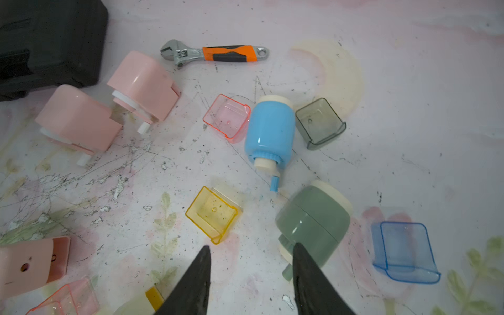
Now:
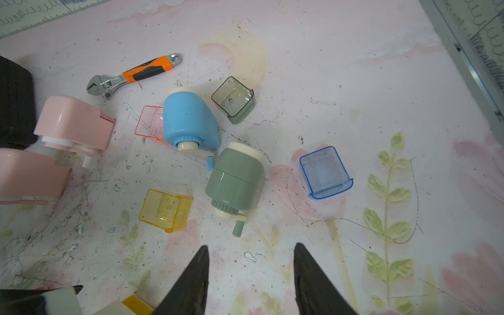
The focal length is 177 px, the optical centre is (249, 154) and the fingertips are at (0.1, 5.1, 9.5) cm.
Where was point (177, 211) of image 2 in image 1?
[229, 222]
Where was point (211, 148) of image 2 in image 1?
[280, 168]
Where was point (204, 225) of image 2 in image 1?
[247, 245]
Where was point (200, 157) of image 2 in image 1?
[264, 173]
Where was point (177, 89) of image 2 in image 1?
[275, 98]
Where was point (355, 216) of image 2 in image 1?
[421, 310]
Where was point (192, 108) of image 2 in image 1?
[288, 127]
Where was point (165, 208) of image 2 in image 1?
[209, 209]
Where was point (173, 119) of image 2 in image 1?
[262, 130]
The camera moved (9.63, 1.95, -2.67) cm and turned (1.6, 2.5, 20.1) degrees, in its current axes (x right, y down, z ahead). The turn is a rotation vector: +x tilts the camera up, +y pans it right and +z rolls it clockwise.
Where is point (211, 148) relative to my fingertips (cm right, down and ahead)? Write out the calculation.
In image 1: (280, 168)
Lens distortion: small
With the camera's turn undone = (280, 168) rotated by (-1.6, -2.5, -20.1) degrees = (276, 163)
Disparity in x = 276 − 211 = 65 px
Pixels from centre = 276 − 249 = 27 px
Depth = (focal length × move right − pixels from centre × move ahead) ÷ disparity = (177 × 9.63 − 27 × (-2.67)) ÷ 65 = (1704.51 − (-72.09)) ÷ 65 = 1776.6 ÷ 65 = 27.3 cm
Right of the camera = (x − centre x) × depth ÷ focal length = (211 − 249) × 27.3 ÷ 177 = -5.9 cm
Down from the camera = (y − centre y) × depth ÷ focal length = (148 − 154) × 27.3 ÷ 177 = -0.9 cm
From the fingertips = (right, down, depth) − fingertips = (-5.9, -0.9, 27.3) − (0.1, 5.1, 9.5) = (-6.0, -6.0, 17.8) cm
Between the fingers? no
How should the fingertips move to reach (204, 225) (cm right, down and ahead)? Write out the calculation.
In image 1: (247, 245)
Lens distortion: small
With the camera's turn undone = (247, 245) rotated by (-1.6, -2.5, -20.1) degrees = (272, 247)
Disparity in x = 272 − 204 = 68 px
Pixels from centre = 272 − 249 = 23 px
Depth = (focal length × move right − pixels from centre × move ahead) ÷ disparity = (177 × 9.63 − 23 × (-2.67)) ÷ 68 = (1704.51 − (-61.41)) ÷ 68 = 1765.92 ÷ 68 = 26.0 cm
Right of the camera ≈ -6.5 cm
Down from the camera ≈ 9.7 cm
From the fingertips = (right, down, depth) − fingertips = (-6.5, 9.7, 26.0) − (0.1, 5.1, 9.5) = (-6.6, 4.6, 16.5) cm
Between the fingers? no
